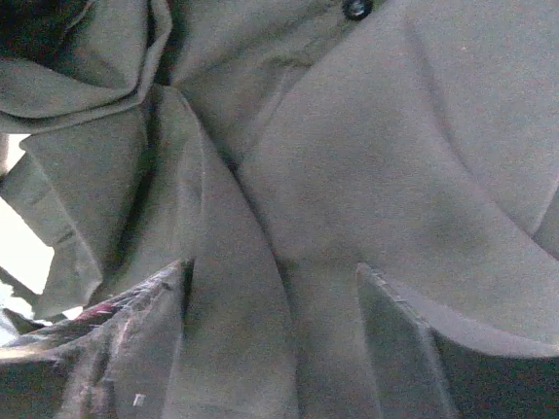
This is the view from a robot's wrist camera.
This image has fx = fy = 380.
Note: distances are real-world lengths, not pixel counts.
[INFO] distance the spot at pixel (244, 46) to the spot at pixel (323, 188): 7 cm
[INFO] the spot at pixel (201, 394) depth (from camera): 15 cm
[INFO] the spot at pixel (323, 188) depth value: 17 cm
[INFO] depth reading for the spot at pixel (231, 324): 15 cm
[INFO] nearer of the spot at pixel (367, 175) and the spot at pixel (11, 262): the spot at pixel (367, 175)
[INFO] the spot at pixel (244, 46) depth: 15 cm
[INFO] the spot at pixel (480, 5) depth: 16 cm
